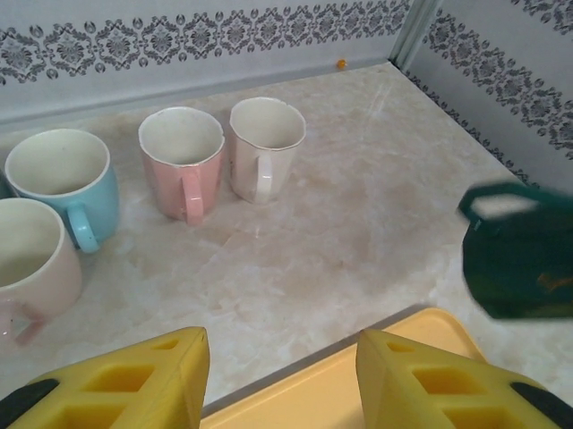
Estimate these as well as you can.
1. If the light blue mug at (60, 169) and the white ceramic mug at (269, 129) traded places, would the light blue mug at (60, 169) then be on the right or left of the white ceramic mug at (269, 129) in the photo?
[1] left
[2] right
[2] right
2. If you widened the canvas to add room next to the white ceramic mug at (269, 129) on the side away from the light blue mug at (60, 169), which edge would you extend, left or right?
[1] right
[2] left
[1] right
3. With col = 1 - int(2 * x / width), which index would the pink mug at (182, 138) get, column 1 or column 0?
[1] column 1
[2] column 0
[1] column 1
